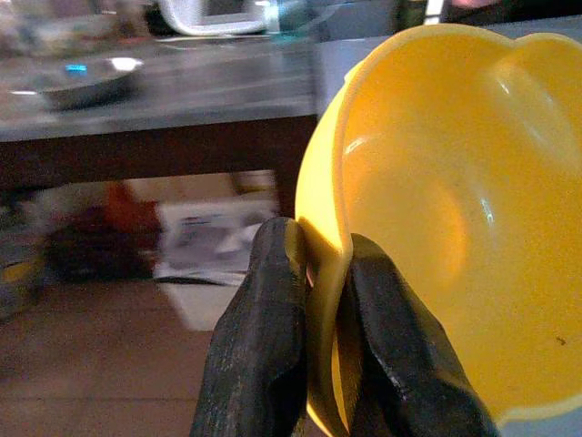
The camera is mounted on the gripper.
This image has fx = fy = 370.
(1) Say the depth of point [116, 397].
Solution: 89.2 centimeters
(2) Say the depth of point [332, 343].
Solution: 7.4 centimeters
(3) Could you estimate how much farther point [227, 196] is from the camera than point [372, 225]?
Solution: 87.8 centimeters
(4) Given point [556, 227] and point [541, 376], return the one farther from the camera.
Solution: point [556, 227]
